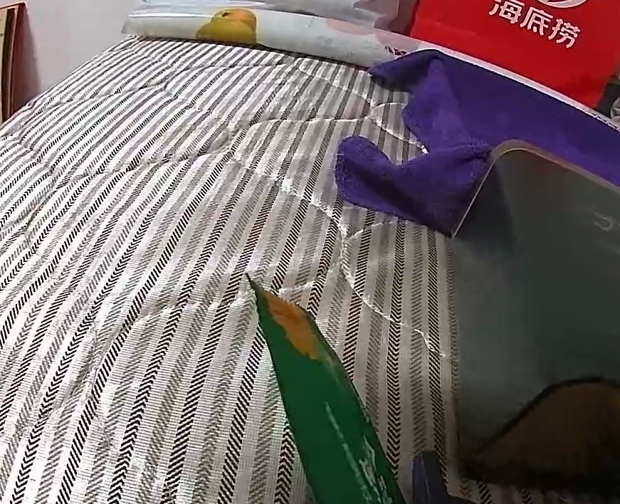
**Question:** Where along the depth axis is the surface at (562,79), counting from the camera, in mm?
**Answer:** 397 millimetres

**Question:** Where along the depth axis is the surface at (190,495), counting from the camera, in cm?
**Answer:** 10.6 centimetres

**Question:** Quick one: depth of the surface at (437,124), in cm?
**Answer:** 24.6 centimetres

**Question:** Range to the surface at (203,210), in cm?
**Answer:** 19.5 centimetres

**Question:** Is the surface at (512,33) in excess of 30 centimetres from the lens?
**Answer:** Yes

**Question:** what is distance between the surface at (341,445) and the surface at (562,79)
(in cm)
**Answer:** 47.8 centimetres

